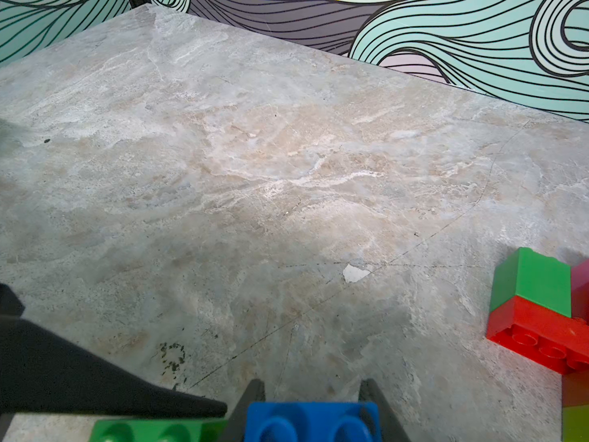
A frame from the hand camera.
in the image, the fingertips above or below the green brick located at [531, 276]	below
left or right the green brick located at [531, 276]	right
